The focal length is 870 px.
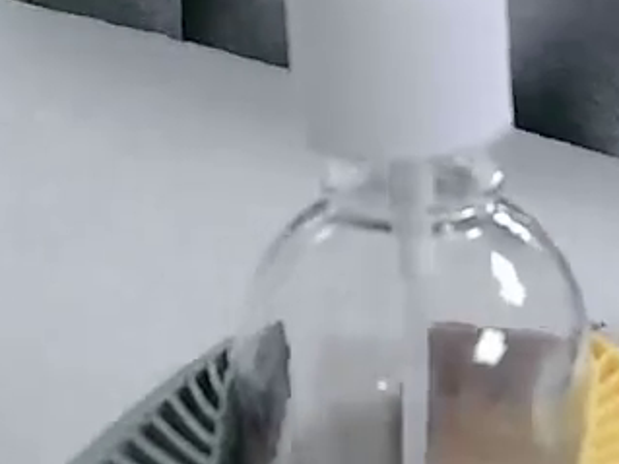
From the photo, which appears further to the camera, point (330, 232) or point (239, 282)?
point (239, 282)

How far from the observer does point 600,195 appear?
411 mm

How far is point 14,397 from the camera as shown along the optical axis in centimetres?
29.7

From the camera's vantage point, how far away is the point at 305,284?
9.8cm

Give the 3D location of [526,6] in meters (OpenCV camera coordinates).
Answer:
(0.114, -0.118, 0.445)

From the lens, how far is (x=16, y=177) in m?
0.367

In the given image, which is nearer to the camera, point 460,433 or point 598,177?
point 460,433

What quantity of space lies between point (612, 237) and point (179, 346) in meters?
0.201

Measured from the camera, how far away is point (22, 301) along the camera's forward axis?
32.4 cm

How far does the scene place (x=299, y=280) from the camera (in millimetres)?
99

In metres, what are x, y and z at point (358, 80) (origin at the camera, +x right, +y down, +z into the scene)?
(0.005, -0.015, 0.084)

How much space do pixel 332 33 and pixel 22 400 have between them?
0.243 meters

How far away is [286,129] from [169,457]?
323mm

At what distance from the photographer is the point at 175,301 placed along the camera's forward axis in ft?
1.090

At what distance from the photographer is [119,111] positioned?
40.5 centimetres

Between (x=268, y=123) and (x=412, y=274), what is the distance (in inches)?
12.83

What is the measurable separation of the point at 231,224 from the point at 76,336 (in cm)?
7.9

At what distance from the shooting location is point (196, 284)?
34.0 centimetres

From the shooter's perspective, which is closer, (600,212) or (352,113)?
(352,113)

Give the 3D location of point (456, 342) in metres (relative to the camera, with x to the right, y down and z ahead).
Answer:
(0.016, 0.012, 0.093)

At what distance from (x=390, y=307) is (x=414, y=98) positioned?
0.023 meters
